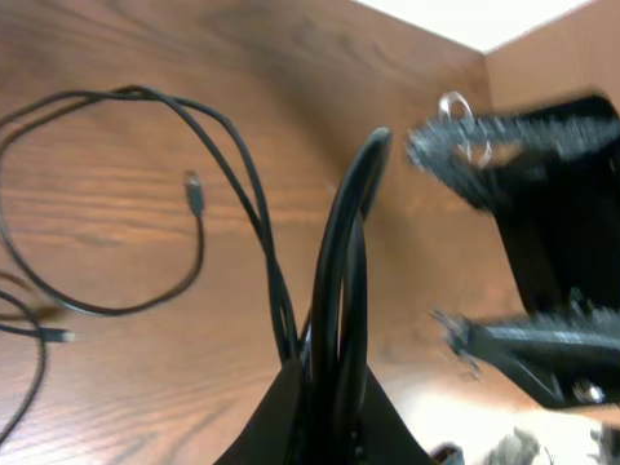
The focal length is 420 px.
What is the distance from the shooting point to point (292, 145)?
54.9cm

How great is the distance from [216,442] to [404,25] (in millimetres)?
724

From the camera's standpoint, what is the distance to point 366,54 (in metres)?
0.670

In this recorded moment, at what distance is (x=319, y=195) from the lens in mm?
568

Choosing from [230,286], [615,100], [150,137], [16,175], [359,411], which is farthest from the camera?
[615,100]

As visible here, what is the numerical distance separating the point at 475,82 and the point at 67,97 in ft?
2.645

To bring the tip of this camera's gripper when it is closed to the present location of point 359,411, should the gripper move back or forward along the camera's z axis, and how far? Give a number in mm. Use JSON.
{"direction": "back", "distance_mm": 26}

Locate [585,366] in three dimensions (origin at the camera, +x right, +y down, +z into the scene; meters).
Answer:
(0.095, 0.046, 0.139)

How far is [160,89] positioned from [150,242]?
16.1 cm

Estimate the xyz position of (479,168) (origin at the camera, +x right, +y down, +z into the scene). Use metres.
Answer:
(0.077, -0.029, 0.186)

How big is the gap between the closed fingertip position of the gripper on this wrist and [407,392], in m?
0.594

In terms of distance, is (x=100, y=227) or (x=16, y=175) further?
(x=100, y=227)

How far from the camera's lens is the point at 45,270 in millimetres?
360

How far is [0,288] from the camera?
33.9 centimetres

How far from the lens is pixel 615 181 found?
15.7 centimetres

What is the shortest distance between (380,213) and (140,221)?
0.358 meters

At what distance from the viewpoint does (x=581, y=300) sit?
0.160 meters

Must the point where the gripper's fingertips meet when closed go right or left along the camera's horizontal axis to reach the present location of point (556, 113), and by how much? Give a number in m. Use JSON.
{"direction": "right", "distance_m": 0.089}

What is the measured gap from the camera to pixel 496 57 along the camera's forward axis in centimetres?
91.9

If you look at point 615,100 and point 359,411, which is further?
point 615,100

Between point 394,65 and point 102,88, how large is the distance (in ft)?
1.594

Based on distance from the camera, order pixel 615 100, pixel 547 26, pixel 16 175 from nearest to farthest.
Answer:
pixel 16 175
pixel 615 100
pixel 547 26

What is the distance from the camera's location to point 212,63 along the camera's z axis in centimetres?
48.8

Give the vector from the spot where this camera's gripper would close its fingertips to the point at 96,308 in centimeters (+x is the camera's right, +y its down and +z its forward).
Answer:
(-19.4, 3.4, 28.6)

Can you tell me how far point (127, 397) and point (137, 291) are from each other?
0.316ft

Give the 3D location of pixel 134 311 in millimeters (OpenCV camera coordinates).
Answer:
(-165, 75, 401)

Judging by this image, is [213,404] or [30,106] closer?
[30,106]
